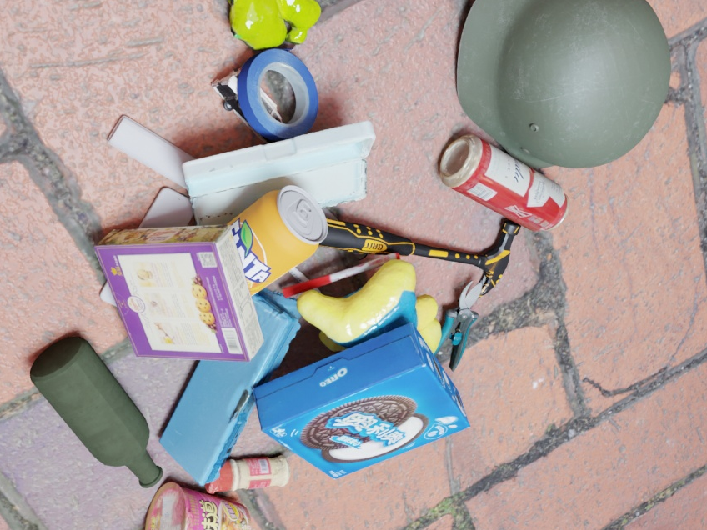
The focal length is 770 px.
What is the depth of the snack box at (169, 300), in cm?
80.2
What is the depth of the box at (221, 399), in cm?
92.1
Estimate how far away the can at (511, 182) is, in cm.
92.6
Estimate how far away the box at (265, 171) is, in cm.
81.0
